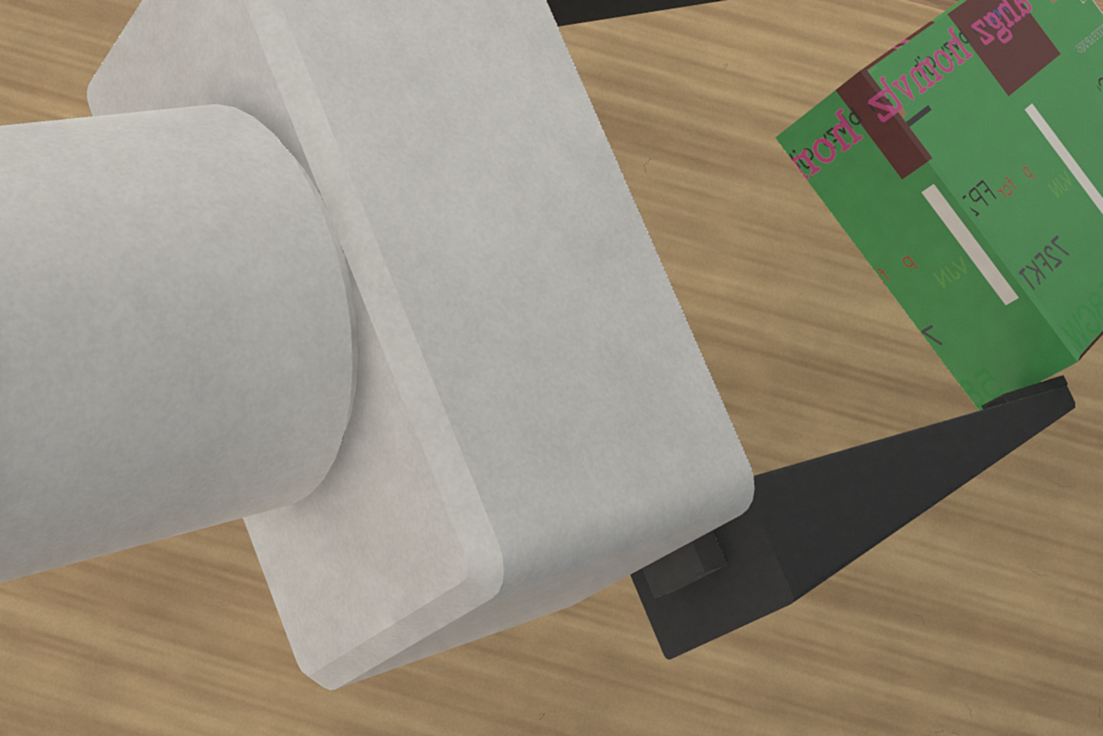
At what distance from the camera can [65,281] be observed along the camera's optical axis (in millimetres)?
210

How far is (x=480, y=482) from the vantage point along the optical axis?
0.755ft

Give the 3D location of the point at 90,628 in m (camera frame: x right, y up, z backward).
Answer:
(-0.126, -0.072, -0.483)

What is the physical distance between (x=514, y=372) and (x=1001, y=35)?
0.569ft

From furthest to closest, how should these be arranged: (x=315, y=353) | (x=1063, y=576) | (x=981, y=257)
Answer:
(x=1063, y=576) → (x=981, y=257) → (x=315, y=353)

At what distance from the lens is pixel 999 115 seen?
35.3 centimetres

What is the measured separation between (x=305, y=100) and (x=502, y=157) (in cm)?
3.1

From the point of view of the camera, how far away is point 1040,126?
0.360m

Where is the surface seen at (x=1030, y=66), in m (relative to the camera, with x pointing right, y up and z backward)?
(0.100, 0.063, -0.366)

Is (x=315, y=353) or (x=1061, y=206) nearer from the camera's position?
(x=315, y=353)

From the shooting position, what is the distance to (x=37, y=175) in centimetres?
21.7

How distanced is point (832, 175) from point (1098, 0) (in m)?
1.169

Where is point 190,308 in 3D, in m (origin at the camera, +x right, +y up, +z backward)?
(-0.045, 0.007, -0.219)

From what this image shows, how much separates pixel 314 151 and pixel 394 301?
2.4cm

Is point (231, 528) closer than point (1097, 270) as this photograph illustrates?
No

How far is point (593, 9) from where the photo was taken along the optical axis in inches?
13.11

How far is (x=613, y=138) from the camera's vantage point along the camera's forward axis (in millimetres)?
506

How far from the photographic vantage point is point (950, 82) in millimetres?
349

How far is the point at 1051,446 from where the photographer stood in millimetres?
491

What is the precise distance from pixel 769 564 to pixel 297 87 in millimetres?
101

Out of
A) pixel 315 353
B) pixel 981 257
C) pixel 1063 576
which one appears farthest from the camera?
pixel 1063 576

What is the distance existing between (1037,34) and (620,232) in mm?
153
